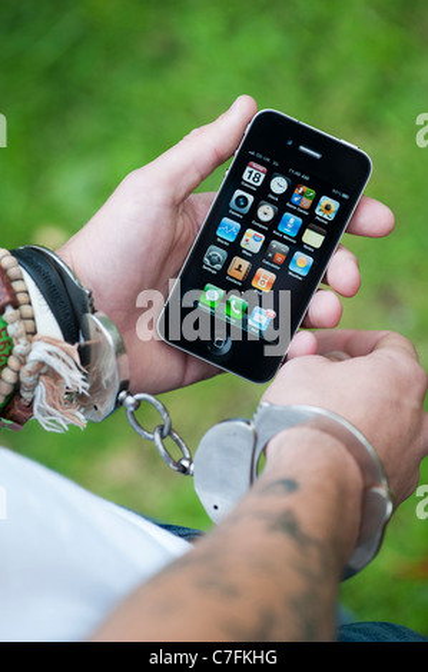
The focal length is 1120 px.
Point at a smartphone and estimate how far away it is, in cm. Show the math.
Pixel: (265, 245)
Endpoints: (211, 362), (319, 130)
Apparent span = sqrt((319 - 211)^2 + (362 - 130)^2) = 256 px
True span ≈ 12.4 cm
Depth = focal length * true span / apparent span = 1120 * 12.4 / 256 = 54.2 cm
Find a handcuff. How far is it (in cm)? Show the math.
Pixel: (225, 438)
Endpoints: (19, 249), (385, 526)
Apparent span = sqrt((385 - 19)^2 + (526 - 249)^2) = 459 px
True span ≈ 18.8 cm
Depth = focal length * true span / apparent span = 1120 * 18.8 / 459 = 45.9 cm
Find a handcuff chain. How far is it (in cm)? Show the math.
Pixel: (158, 431)
Endpoints: (125, 391), (192, 473)
Apparent span = sqrt((192 - 125)^2 + (473 - 391)^2) = 106 px
True span ≈ 4.6 cm
Depth = focal length * true span / apparent span = 1120 * 4.6 / 106 = 48.6 cm
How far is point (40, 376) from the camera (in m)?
0.494
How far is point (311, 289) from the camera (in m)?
0.543
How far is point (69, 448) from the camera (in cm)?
69.6
